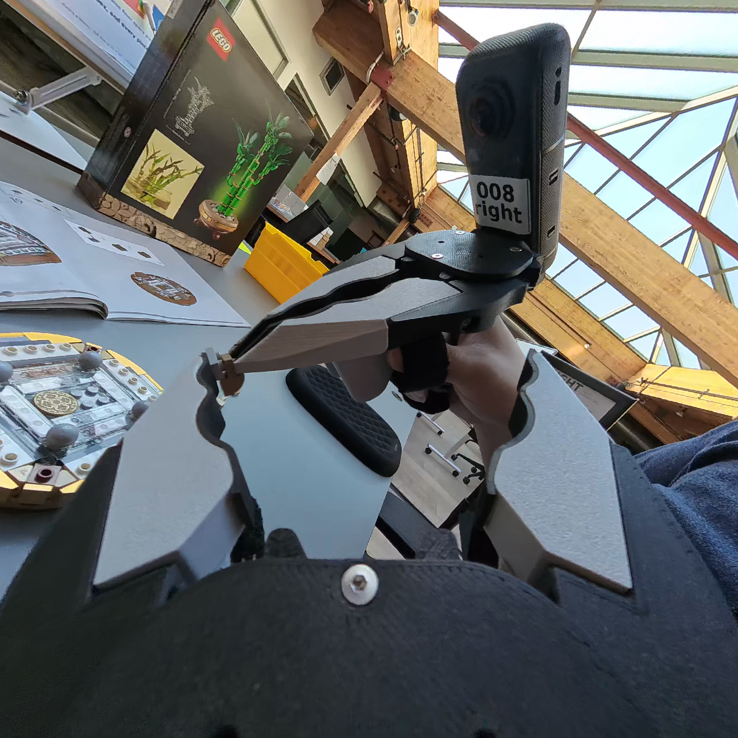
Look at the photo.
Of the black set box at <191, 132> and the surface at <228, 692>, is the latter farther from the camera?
No.
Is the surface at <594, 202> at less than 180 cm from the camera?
No.
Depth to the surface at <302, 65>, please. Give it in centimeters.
About 461.1 cm.
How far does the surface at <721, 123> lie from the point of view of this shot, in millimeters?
It's roughly 4557 mm from the lens.
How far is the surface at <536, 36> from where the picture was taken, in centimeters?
Maybe 11.3 cm.
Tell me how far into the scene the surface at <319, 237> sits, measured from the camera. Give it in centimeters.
Looks like 362.8 cm.
